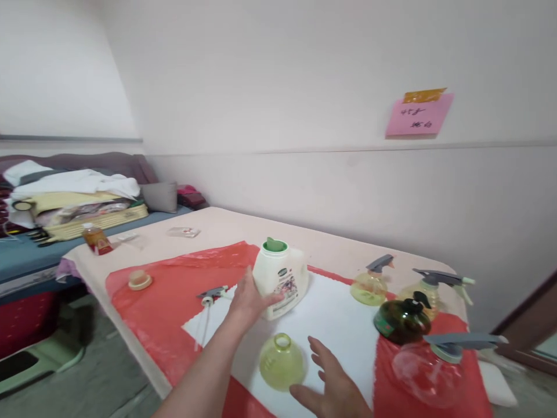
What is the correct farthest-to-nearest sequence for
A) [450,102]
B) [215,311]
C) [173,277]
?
[450,102] → [173,277] → [215,311]

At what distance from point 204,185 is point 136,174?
2.120 feet

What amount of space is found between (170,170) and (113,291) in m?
1.240

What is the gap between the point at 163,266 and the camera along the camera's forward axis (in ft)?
1.954

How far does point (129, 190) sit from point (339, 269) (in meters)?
1.249

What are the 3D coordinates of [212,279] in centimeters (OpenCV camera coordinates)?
(-21.8, 30.6, 57.1)

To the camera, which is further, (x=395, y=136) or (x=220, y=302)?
(x=395, y=136)

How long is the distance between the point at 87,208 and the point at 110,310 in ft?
2.502

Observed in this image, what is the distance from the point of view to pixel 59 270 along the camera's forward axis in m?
0.706

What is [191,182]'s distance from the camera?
1.371 m

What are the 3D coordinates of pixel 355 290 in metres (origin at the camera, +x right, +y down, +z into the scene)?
(0.212, 0.307, 0.557)

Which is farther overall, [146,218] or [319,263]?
[146,218]

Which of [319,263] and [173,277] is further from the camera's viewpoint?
[319,263]

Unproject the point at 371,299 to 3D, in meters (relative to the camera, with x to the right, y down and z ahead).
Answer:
(0.243, 0.326, 0.536)

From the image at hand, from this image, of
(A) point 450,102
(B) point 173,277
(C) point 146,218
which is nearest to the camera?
(B) point 173,277

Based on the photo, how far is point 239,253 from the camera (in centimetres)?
71.1

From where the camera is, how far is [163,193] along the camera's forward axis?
3.771 ft

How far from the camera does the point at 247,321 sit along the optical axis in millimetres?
313

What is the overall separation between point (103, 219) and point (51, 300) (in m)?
0.483

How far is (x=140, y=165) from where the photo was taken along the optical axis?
1371 millimetres

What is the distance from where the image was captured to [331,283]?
58.7 cm

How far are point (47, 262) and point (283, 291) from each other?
1173 mm

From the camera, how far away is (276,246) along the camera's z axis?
37.7 centimetres
